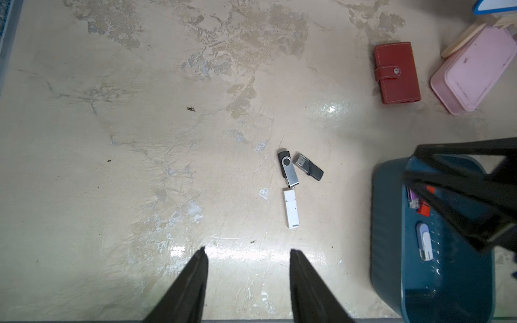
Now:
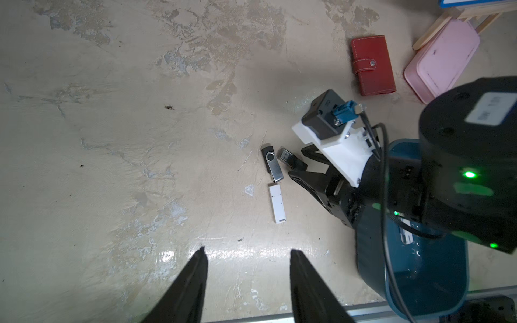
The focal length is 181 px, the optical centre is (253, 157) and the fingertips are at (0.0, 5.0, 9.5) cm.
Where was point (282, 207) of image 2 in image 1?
[296, 213]
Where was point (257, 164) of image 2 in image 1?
[272, 168]
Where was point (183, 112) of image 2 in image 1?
[203, 114]
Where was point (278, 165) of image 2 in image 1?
[293, 170]
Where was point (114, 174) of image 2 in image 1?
[138, 169]
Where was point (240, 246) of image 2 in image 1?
[252, 247]
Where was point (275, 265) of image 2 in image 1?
[286, 270]
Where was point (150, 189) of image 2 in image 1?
[169, 186]
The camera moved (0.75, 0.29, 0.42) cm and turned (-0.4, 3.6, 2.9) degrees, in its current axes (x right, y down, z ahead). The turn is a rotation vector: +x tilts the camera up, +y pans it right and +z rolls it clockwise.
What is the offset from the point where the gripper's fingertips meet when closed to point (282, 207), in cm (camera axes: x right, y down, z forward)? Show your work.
Match in image 1: (296, 213)
Lens distortion: small
Corrected for the turn = (296, 213) rotated by (0.4, -3.6, -2.9) degrees = (287, 209)
Disparity in x = 287 - 282 = 5 px, too small to triangulate
Depth by eye ≈ 28.6 cm
Right of the camera ≈ 4.6 cm
Down from the camera ≈ 7.4 cm
From the fingertips = (right, down, depth) - fingertips = (4.6, 7.4, 28.6) - (0.0, 5.0, 9.5) = (4.6, 2.4, 19.1) cm
Between the fingers? no
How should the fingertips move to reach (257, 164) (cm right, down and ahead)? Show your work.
Match in image 1: (272, 168)
Lens distortion: small
Corrected for the turn = (272, 168) rotated by (0.4, -3.6, -2.9) degrees = (261, 166)
Disparity in x = 261 - 257 = 4 px, too small to triangulate
Depth by eye ≈ 29.0 cm
Right of the camera = (x - centre x) × depth / focal length = (257 - 253) × 29.0 / 181 = 0.6 cm
Down from the camera = (y - centre y) × depth / focal length = (164 - 157) × 29.0 / 181 = 1.1 cm
From the fingertips = (right, down, depth) - fingertips = (0.6, 1.1, 29.0) - (0.0, 5.0, 9.5) = (0.6, -3.9, 19.5) cm
Between the fingers? no
